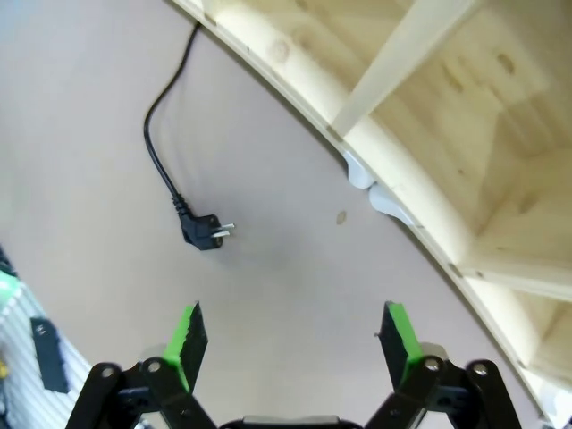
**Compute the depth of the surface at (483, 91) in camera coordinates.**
30.0 centimeters.

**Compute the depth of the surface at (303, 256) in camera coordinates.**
35.6 centimeters.

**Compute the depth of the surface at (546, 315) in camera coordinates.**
31.0 centimeters.

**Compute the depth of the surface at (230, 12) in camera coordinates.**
28.5 centimeters.

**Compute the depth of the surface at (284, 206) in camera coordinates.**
35.6 centimeters.

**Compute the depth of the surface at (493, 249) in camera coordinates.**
26.0 centimeters.

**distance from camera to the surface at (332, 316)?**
35.7 centimeters.

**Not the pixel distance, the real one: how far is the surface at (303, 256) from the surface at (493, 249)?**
20.0 centimeters.

